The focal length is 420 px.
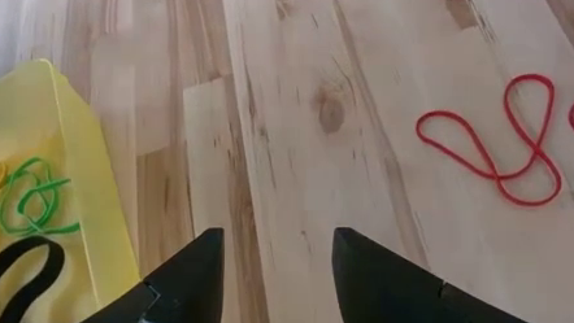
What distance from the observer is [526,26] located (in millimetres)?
295

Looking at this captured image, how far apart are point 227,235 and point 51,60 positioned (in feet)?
0.869

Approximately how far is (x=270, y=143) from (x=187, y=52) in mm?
120

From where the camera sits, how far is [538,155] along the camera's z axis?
0.855 ft

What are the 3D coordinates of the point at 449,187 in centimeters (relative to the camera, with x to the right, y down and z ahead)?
(9.8, 1.6, 26.4)

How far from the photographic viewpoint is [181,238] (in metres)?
0.289

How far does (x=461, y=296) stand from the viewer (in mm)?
72

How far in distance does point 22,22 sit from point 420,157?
16.53 inches

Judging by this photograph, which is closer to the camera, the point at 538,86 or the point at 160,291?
the point at 160,291

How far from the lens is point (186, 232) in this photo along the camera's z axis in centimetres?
29.0

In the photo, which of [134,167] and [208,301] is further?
[134,167]

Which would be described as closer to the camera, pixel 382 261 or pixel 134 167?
pixel 382 261

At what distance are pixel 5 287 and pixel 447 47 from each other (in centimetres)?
37.0

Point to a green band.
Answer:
[39,195]

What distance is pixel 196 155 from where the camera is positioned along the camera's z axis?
31.3cm

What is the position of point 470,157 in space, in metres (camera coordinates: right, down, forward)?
(0.112, -0.002, 0.269)

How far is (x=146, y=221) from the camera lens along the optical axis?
0.300m

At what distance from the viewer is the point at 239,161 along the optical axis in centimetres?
30.3
